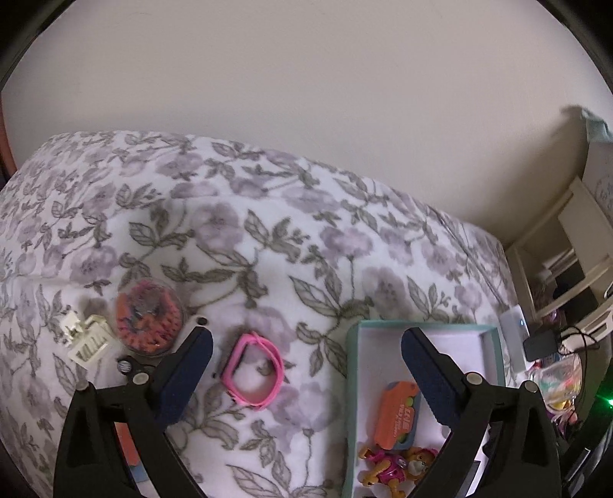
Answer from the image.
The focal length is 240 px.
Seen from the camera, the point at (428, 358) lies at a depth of 3.2 inches.
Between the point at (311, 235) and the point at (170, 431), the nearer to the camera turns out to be the point at (170, 431).
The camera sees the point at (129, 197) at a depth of 9.8 inches.
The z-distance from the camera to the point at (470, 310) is 11.1 inches.
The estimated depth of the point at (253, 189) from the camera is 11.8 inches.
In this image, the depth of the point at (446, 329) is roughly 9.1 inches.
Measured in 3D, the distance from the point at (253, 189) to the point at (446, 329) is 11.9 inches.
